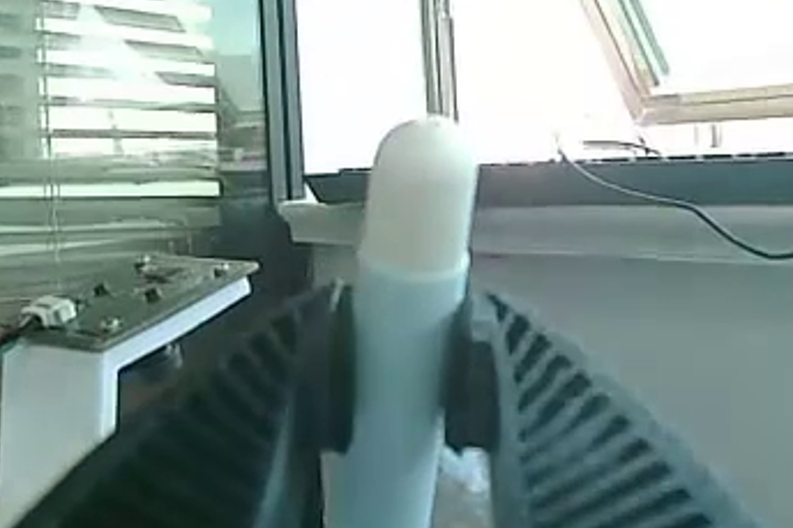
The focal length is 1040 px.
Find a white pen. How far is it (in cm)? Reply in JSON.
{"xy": [402, 319], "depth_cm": 12.0}
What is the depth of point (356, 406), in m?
0.12
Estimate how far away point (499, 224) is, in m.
0.63
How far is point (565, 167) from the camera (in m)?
0.57
